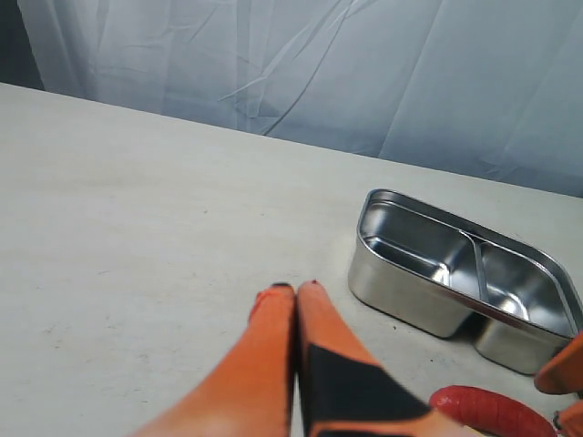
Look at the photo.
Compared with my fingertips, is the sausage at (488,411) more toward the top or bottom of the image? The sausage at (488,411) is closer to the bottom edge than the fingertips.
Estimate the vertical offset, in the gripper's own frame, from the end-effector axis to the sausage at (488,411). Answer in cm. You'd move 17.9 centimetres down.
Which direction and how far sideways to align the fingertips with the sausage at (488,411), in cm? Around 13.7 centimetres right.
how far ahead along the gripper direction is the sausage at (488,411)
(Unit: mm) 144 millimetres in the pointing direction.
